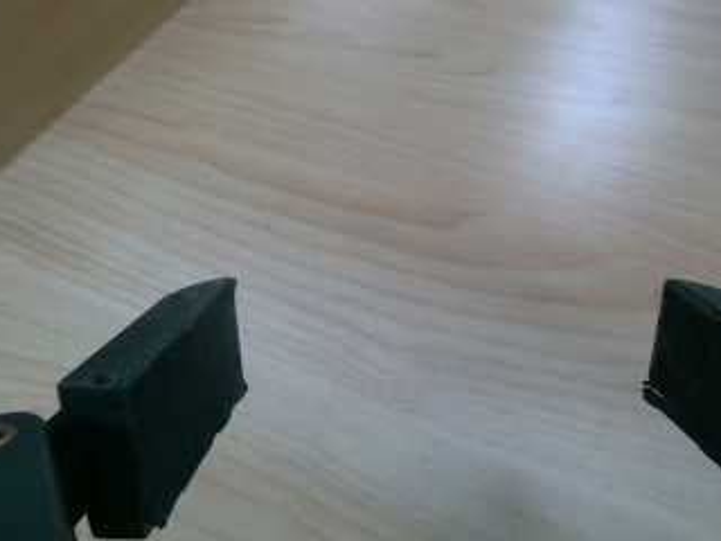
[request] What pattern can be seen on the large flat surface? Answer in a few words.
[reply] Wavy wood grain lines
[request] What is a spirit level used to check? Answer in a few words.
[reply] Whether a surface is level or plumb
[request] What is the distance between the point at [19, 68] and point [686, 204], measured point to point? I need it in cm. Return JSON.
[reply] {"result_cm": 27.7}
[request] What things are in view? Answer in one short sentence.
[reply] Two dark gripper fingers are in view over a pale wooden surface, with a browner area in the top left corner.
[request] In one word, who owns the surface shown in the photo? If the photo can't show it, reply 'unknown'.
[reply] Unknown
